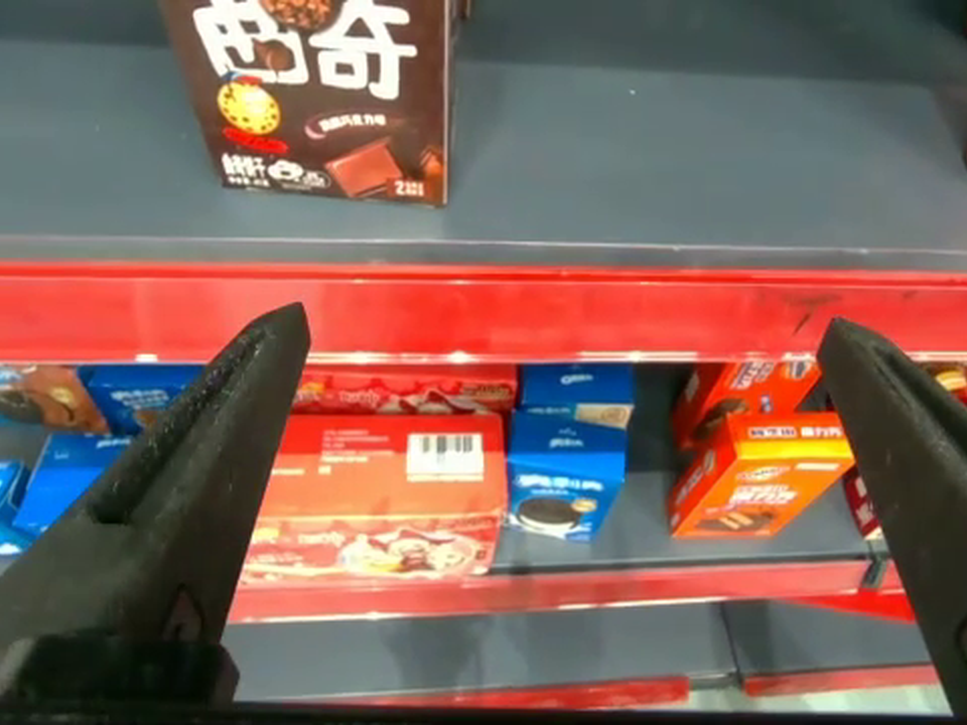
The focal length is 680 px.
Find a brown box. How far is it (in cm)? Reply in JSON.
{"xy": [321, 97], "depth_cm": 22.2}
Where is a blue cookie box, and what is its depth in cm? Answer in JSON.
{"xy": [79, 454], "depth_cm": 55.9}
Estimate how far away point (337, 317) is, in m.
0.255
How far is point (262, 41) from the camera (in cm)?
20.7
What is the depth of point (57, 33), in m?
0.319
